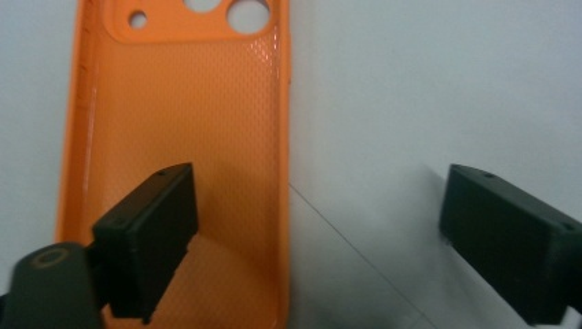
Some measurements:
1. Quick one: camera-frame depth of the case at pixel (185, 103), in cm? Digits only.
11.0
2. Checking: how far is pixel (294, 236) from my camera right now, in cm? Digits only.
10.2
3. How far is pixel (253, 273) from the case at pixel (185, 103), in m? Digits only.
0.065
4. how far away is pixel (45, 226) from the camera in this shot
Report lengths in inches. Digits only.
4.3
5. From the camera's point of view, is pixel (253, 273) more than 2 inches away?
yep
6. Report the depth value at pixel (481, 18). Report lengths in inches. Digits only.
4.3
